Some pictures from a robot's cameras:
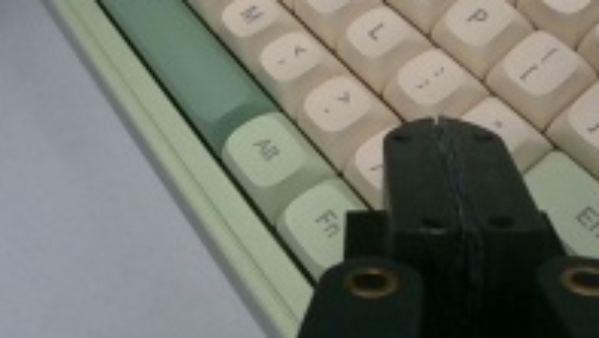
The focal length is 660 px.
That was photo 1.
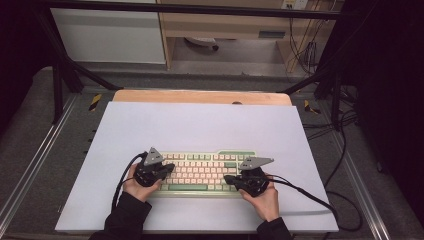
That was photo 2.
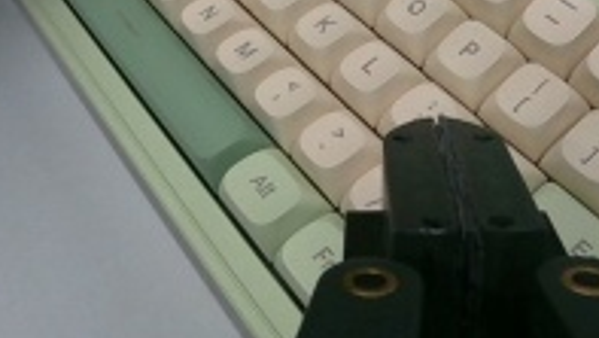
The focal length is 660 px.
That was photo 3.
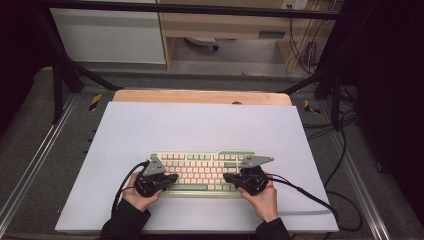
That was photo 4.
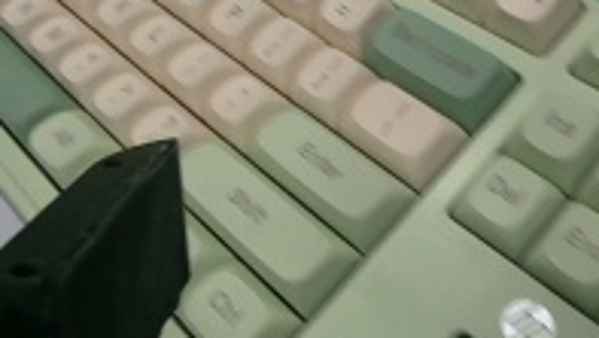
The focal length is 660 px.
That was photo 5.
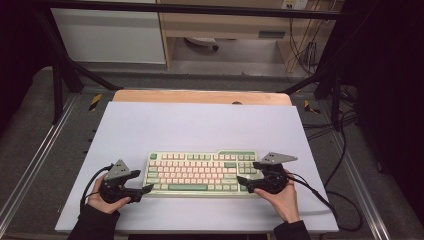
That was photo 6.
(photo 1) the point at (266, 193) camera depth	14.2 cm
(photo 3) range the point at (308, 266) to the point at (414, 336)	7.4 cm
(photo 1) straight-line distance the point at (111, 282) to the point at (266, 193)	5.7 cm
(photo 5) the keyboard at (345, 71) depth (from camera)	16.4 cm
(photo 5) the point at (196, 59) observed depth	18.1 cm
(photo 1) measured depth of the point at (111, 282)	17.5 cm
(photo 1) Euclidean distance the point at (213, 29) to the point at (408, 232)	11.1 cm
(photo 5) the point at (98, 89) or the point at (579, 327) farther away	the point at (98, 89)
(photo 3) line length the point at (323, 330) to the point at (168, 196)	10.6 cm
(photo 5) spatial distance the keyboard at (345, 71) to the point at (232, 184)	3.9 cm
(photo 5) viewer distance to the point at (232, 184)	15.8 cm
